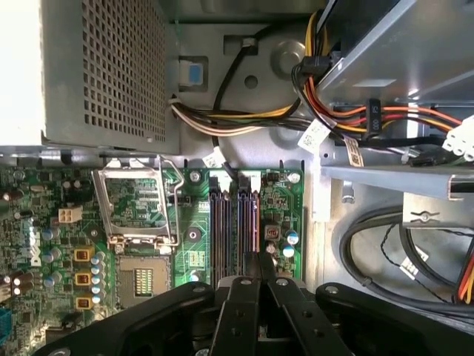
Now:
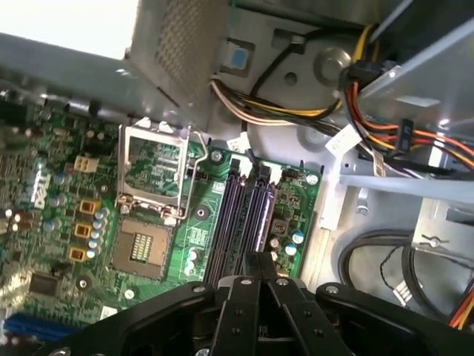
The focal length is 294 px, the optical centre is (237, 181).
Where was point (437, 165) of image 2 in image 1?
[415, 135]
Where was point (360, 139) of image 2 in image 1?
[329, 131]
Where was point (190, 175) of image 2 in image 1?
[173, 202]
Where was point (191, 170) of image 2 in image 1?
[172, 197]
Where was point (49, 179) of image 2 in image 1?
[39, 237]
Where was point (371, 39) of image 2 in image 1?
[317, 28]
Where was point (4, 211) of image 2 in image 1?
[3, 277]
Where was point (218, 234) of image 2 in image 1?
[214, 253]
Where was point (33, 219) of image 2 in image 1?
[33, 278]
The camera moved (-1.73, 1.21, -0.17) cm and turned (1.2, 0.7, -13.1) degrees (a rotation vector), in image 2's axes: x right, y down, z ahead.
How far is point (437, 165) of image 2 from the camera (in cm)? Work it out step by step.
Match in image 1: (415, 135)
Lens distortion: small
Without the rotation = (415, 135) rotated by (-1.2, -0.7, 13.1) degrees = (415, 182)
Disparity in x = 415 - 437 = -22 px
Pixels from centre = 415 - 237 = 178 px
Depth = (focal length * move right - pixels from centre * move ahead) / disparity = (294 * (-1.73) - 178 * (-0.17)) / (-22) = (-508.62 - (-30.26)) / (-22) = -478.36 / (-22) = 21.7 cm
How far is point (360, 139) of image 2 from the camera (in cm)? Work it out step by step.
Match in image 1: (329, 131)
Lens distortion: small
Without the rotation = (329, 131) rotated by (-1.2, -0.7, 13.1) degrees = (333, 159)
Disparity in x = 333 - 360 = -27 px
Pixels from centre = 333 - 237 = 96 px
Depth = (focal length * move right - pixels from centre * move ahead) / disparity = (294 * (-1.73) - 96 * (-0.17)) / (-27) = (-508.62 - (-16.32)) / (-27) = -492.3 / (-27) = 18.2 cm
